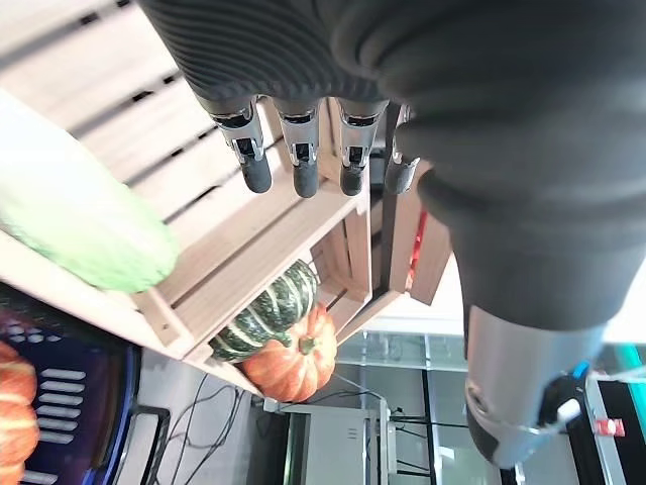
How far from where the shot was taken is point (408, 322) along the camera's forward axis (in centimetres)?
106.4

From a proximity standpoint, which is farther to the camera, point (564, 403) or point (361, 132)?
point (361, 132)

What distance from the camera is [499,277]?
6.2 centimetres

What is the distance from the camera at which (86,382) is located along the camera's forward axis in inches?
16.98

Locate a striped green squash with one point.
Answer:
[264, 314]

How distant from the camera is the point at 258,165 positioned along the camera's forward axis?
15.4cm

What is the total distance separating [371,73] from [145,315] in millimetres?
400

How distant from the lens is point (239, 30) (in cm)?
6.6

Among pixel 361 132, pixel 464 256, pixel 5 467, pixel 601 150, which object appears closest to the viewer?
pixel 601 150

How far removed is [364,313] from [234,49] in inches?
31.79

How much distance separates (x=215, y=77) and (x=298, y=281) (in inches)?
16.79

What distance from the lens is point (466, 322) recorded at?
0.077 m

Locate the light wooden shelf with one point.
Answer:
[263, 254]

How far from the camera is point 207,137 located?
0.402 metres

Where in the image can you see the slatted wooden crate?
(233,263)

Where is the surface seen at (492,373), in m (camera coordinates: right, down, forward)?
(0.038, 0.026, 0.075)

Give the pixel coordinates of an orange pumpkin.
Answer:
(294, 365)

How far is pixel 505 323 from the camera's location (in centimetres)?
6.6

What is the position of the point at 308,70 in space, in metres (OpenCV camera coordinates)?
(-0.005, -0.045, 0.074)

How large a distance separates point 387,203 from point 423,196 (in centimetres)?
56.0

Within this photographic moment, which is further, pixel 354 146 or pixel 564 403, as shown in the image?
pixel 354 146
